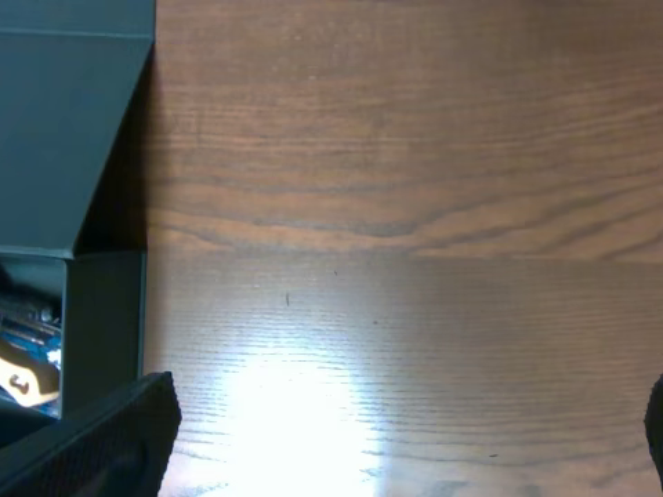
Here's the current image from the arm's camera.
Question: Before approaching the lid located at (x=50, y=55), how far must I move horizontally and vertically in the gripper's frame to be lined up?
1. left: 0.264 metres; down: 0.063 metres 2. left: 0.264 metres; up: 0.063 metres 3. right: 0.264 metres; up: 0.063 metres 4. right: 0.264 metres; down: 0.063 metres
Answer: 2

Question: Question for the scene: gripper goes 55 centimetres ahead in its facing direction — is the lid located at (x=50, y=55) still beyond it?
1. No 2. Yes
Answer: 1

